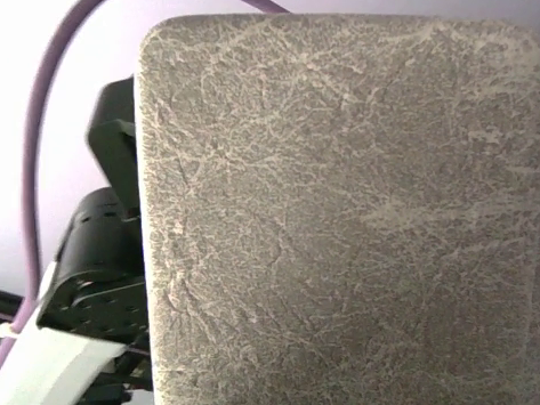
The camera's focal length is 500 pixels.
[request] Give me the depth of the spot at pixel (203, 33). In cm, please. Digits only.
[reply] 7.4
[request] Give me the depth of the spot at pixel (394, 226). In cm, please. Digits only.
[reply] 7.5
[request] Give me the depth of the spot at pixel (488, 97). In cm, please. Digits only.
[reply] 6.9
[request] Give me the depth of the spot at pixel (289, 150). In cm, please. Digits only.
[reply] 7.5
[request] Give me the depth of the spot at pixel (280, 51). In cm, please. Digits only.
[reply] 7.2
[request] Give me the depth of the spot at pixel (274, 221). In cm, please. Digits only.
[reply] 7.7
